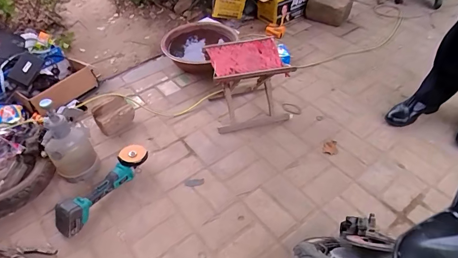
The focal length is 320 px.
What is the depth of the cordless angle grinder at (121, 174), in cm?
110.4
